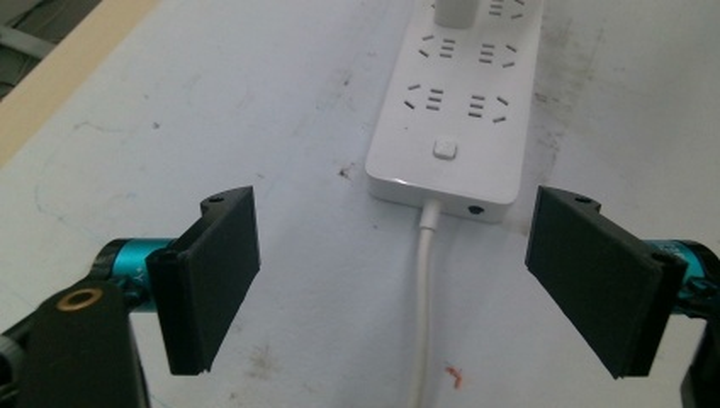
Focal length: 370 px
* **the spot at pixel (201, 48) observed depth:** 309 millimeters
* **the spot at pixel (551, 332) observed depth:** 196 millimeters
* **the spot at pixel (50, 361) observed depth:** 52 millimeters
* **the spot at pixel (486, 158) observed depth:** 207 millimeters
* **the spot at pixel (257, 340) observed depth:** 212 millimeters
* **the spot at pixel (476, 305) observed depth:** 206 millimeters
